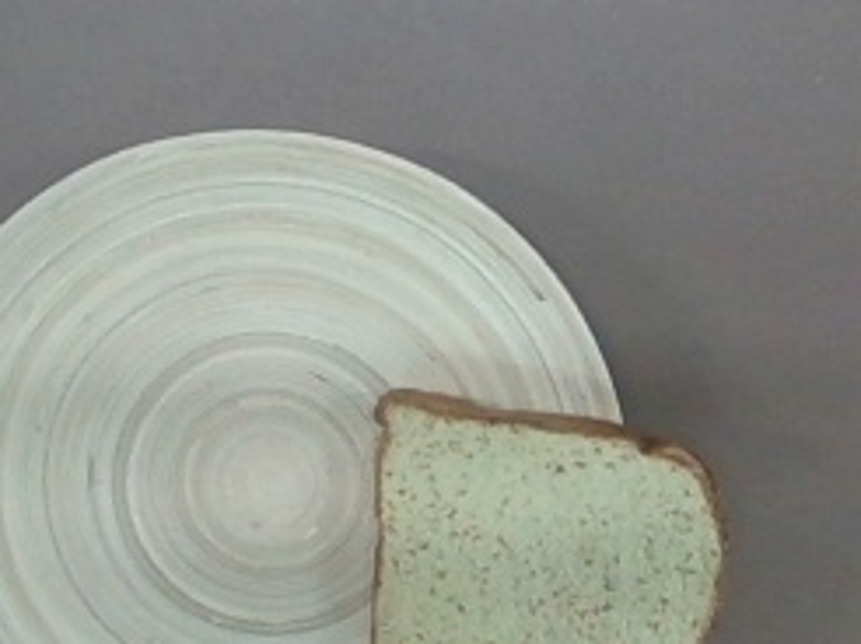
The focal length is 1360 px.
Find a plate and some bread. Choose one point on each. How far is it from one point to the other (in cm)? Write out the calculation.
Plate: pixel (134, 435), depth ≈ 56.3 cm
Bread: pixel (554, 544), depth ≈ 53.5 cm
Offset in the image plane ≈ 17.7 cm
Depth offset = 56.3 - 53.5 = 2.8 cm
Straight-line distance = √(offset in the image plane² + depth offset²) = √(17.7² + 2.8²) = 17.9 cm
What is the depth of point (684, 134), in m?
0.564
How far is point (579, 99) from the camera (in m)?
0.561
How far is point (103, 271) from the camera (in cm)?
53.7
